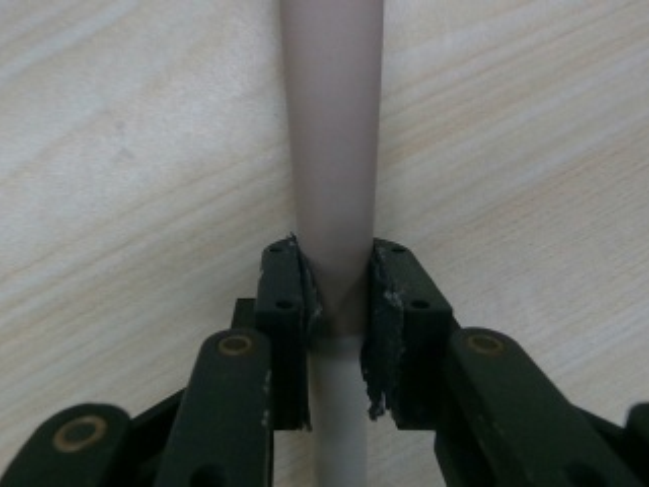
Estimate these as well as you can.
1. please estimate depth for the spot at (435, 53)
around 11.5 cm
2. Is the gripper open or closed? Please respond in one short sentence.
The gripper is closed around an object.
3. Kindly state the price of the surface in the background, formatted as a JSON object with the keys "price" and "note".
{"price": null, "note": "The price of the surface cannot be determined from the photo."}
4. The point at (329, 132): less than 4 cm from camera?
no
5. The spot at (493, 136) and the spot at (76, 199): distance?
around 11.0 cm
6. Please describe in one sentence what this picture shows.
The picture shows a smooth, pale pinkish-grey rod-like object between the black jaws of a gripper, above a light surface with a wood-grain pattern.
